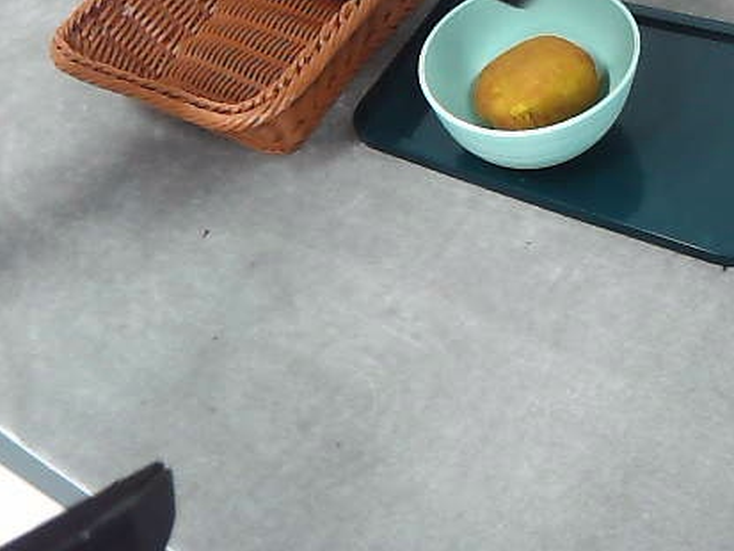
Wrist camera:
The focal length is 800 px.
Input: Which side of the fingers is the brown-orange fruit on, and how far over (millimetres)?
Output: Estimate: 39 millimetres right.
Input: From the fingertips, how far forward (along the gripper axis) is the dark rectangular plate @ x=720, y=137 (millimetres)?
Output: I'd say 347 millimetres.
Input: Does the ray from the fingers go within 18 millimetres of the mint-green bowl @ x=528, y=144? True or false?
Output: False.
Input: If you want to line up with the dark rectangular plate, is it a left or a right move?
Output: For the dark rectangular plate, it's right.
Input: In the image, to point at the brown-orange fruit, up or down for the end effector?
Output: In the picture, up.
